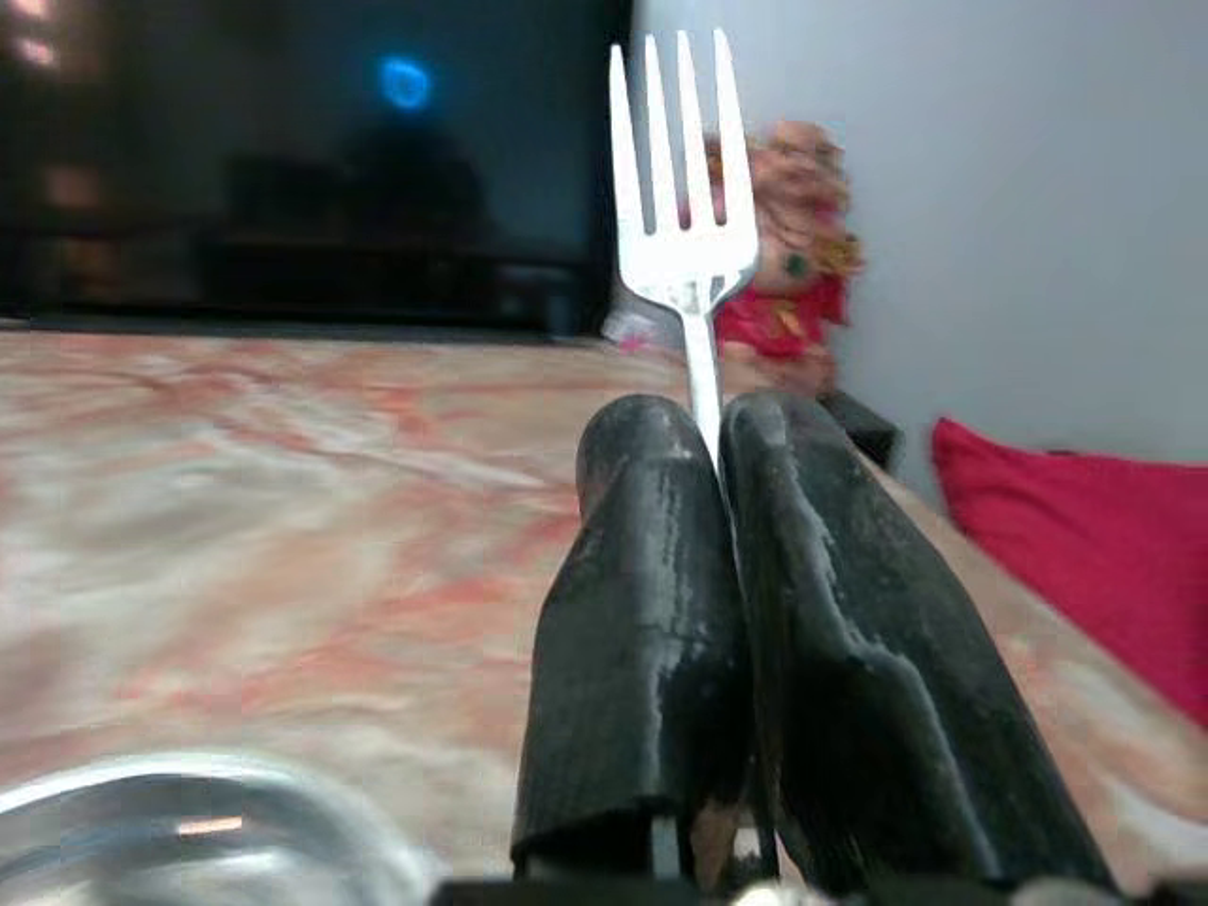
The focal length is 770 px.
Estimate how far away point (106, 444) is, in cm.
54.2
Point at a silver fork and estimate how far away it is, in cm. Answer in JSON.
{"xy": [672, 265], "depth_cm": 11.9}
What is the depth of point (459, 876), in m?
0.241
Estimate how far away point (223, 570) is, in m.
0.398
